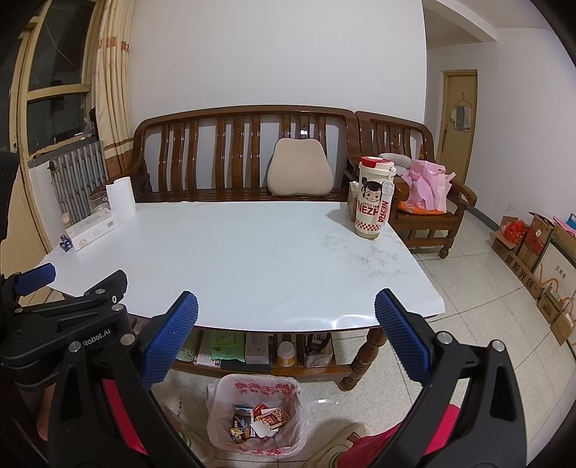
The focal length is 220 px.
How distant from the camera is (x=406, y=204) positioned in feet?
3.641

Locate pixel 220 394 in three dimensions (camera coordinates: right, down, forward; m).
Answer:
(-0.175, 0.422, 0.437)

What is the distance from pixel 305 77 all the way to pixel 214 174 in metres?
0.974

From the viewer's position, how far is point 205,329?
12.44 inches

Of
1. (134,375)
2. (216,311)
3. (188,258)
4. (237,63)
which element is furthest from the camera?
(237,63)

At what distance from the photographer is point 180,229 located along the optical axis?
0.553m

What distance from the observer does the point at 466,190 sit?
1.018 m

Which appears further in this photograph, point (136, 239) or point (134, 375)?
point (136, 239)

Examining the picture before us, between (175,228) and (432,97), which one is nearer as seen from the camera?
(175,228)

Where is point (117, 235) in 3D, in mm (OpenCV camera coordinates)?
(-501, 14, 511)

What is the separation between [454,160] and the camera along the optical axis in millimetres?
2401

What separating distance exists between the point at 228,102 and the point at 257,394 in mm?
1672

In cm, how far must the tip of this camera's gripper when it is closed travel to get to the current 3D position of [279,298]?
25.0

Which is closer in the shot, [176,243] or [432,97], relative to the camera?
[176,243]

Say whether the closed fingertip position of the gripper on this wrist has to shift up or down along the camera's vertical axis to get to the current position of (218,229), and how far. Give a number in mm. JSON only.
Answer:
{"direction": "up", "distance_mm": 41}

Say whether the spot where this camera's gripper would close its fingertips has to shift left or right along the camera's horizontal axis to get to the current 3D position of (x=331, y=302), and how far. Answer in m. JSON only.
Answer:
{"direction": "right", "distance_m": 0.071}

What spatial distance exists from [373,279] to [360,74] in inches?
62.35

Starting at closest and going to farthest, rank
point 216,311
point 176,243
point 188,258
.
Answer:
point 216,311, point 188,258, point 176,243

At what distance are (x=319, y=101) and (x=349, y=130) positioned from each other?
0.317 meters

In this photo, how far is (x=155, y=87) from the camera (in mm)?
1210

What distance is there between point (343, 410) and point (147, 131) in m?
2.062

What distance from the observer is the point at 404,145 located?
148.2cm

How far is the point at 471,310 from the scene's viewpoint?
876mm

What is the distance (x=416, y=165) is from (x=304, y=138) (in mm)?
775

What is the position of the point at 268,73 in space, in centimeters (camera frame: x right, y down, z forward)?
(-14.3, -110.8, 127.4)

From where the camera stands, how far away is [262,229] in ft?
1.865

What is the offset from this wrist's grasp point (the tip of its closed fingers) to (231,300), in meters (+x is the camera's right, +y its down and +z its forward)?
(-0.099, 0.082, 0.228)
